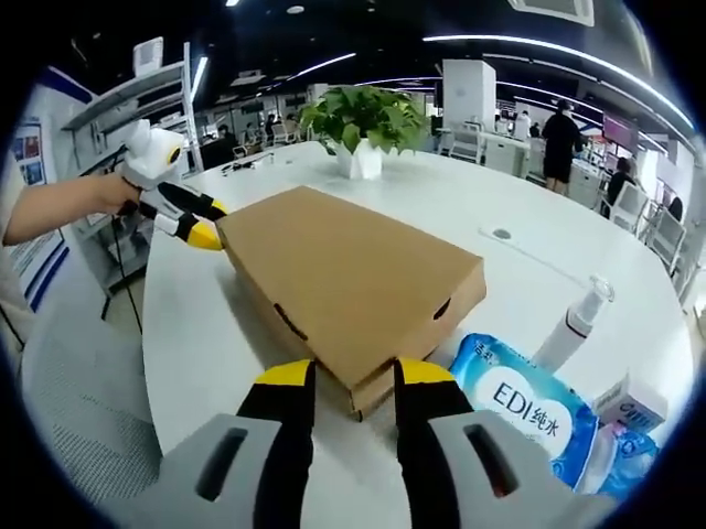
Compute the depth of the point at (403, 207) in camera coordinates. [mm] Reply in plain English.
Measured from the camera, the point at (403, 207) is 488 mm away.

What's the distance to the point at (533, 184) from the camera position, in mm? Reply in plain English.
From the viewpoint of this photo, the point at (533, 184) is 676 mm away.

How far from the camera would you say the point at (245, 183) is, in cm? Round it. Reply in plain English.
The point at (245, 183) is at a depth of 79 cm.

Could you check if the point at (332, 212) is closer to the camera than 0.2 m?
No.

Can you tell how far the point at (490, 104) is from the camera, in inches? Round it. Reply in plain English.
In camera coordinates, the point at (490, 104) has a depth of 145 in.

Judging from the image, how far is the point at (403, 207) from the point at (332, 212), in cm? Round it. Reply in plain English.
As the crow flies, the point at (403, 207) to the point at (332, 212) is 27 cm.

